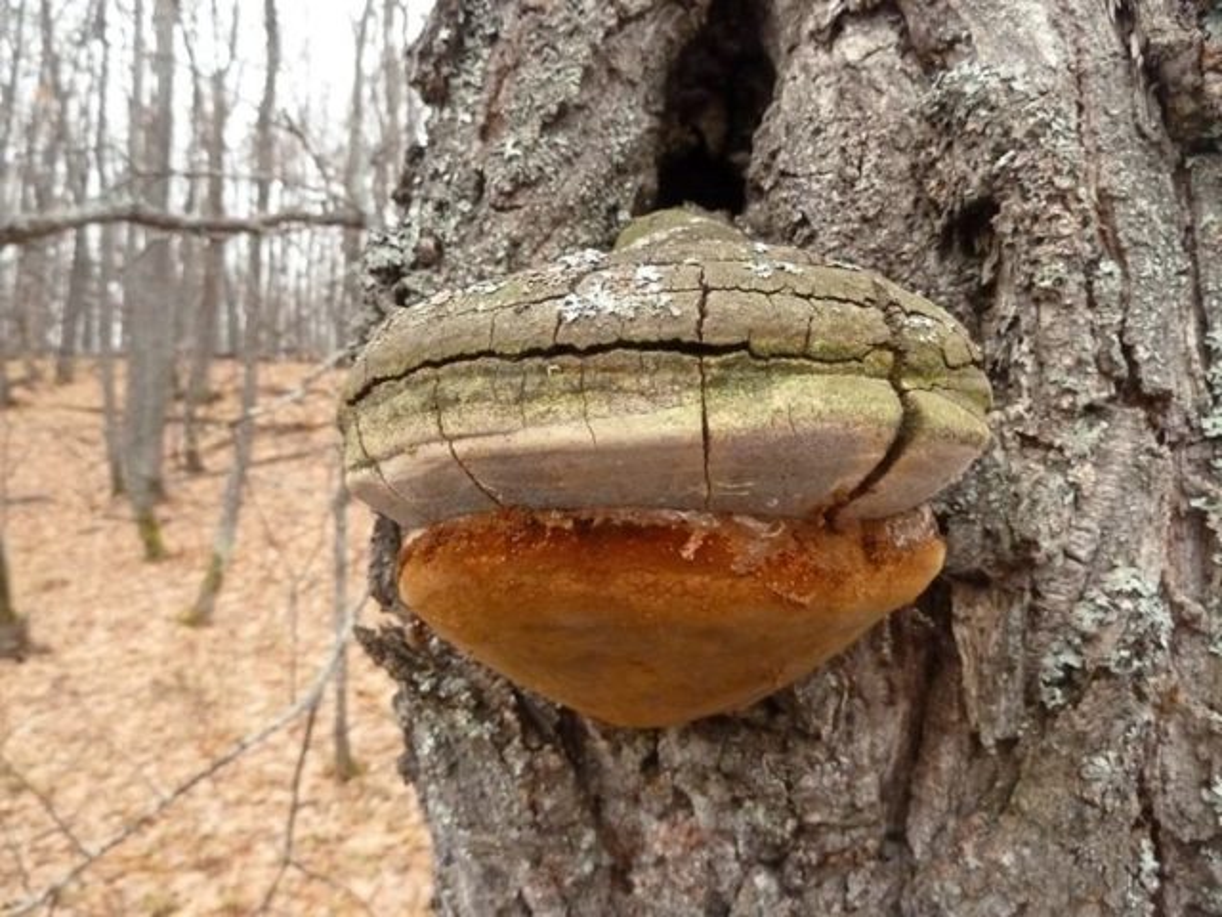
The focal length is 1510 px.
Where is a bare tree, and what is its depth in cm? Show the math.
Pixel: (338, 621)
Edge pixels: (342, 480), (342, 778)
Span in pixels = 778 - 480 = 298 px
Actual span ≈ 79.9 cm
Depth = focal length * actual span / span in pixels = 1510 * 79.9 / 298 = 404.9 cm
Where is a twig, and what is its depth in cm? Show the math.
Pixel: (293, 809)
Edge pixels: (266, 912), (317, 696)
Span in pixels = sqrt((317 - 266)^2 + (912 - 696)^2) = 222 px
Actual span ≈ 32.7 cm
Depth = focal length * actual span / span in pixels = 1510 * 32.7 / 222 = 222.4 cm
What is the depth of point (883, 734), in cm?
148.2
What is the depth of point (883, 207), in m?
1.55
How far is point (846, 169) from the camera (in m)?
1.56
